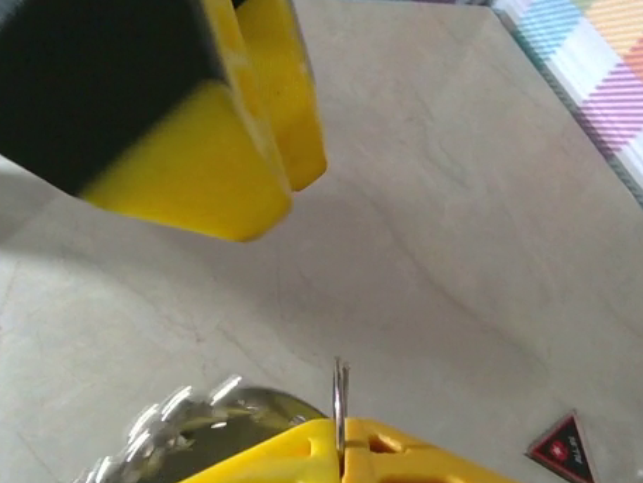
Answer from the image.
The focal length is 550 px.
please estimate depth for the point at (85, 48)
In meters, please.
0.091 meters
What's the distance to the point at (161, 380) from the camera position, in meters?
0.383 meters
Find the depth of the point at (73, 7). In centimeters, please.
8.9 centimeters
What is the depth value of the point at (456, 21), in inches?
30.8 inches
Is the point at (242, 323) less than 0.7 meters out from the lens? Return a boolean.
true
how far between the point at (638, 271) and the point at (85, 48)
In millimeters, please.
638 millimeters
